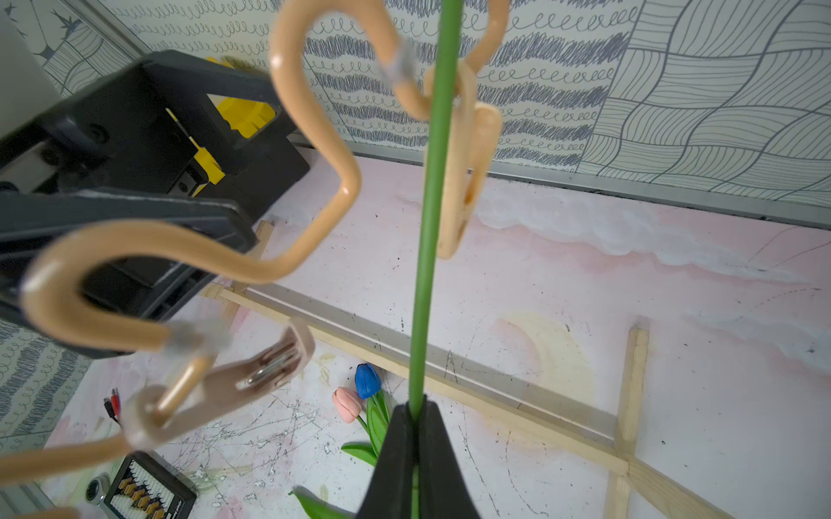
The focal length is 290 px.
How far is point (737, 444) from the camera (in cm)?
29.9
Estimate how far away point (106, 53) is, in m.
0.529
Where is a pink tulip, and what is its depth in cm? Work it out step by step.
Position in the image: (344, 397)
Edge pixels: (338, 388), (356, 417)
Size in the image = √((356 − 338)² + (417 − 388)²) = 34 px
Real size ≈ 4.3 cm
Depth = focal length × real size ÷ size in the image = 290 × 4.3 ÷ 34 = 36.7 cm
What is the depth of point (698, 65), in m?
0.275
